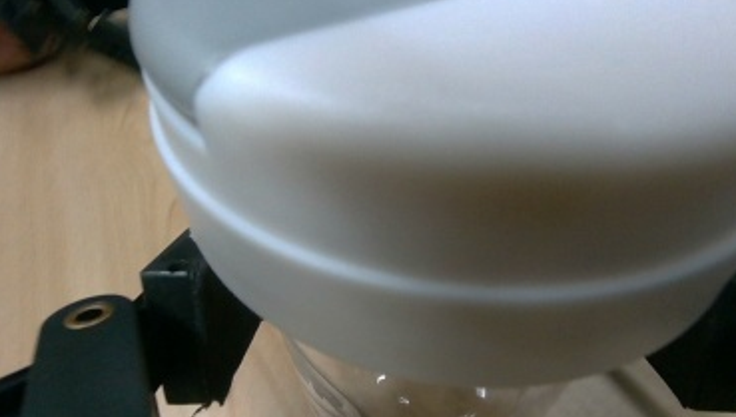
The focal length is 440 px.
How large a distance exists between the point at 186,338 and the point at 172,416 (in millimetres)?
59

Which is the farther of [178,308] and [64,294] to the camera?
[64,294]

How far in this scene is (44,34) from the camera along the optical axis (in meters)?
0.23

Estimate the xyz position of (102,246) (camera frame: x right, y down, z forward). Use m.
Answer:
(-0.109, 0.016, 0.184)

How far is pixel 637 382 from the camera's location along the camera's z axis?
0.415ft

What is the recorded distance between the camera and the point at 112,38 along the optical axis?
24.9 cm

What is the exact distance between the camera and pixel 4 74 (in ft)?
0.96

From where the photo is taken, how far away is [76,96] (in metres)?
0.27

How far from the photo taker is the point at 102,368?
56 mm

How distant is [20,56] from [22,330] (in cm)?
21.0

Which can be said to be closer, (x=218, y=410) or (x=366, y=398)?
(x=366, y=398)

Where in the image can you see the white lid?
(465, 156)

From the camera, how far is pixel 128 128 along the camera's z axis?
240mm

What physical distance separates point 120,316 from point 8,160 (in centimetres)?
22.5

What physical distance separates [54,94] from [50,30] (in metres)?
0.05

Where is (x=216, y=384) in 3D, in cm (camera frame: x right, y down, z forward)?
(-2.6, 3.0, 7.6)

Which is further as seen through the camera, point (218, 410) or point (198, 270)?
point (218, 410)

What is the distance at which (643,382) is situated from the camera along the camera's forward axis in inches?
4.97
